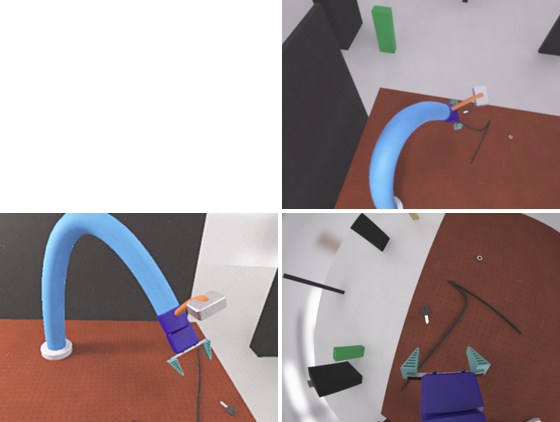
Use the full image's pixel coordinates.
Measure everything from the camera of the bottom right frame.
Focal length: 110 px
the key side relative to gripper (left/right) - Left.
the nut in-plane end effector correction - Right 11 centimetres, then up 14 centimetres.
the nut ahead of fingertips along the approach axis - 16 centimetres.
